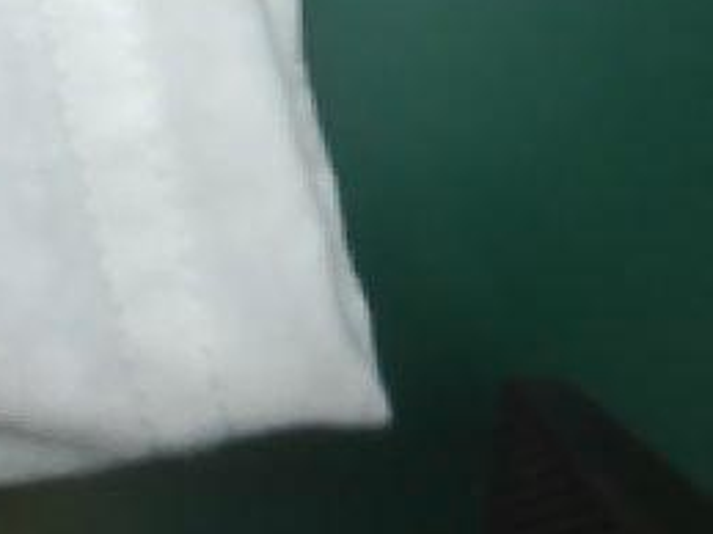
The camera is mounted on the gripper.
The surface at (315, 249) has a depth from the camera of 5 in.
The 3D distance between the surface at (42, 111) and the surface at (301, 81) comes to 1 in.
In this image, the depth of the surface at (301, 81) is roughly 5 in.
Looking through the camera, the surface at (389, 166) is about 5 in away.
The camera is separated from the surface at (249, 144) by 5 in.
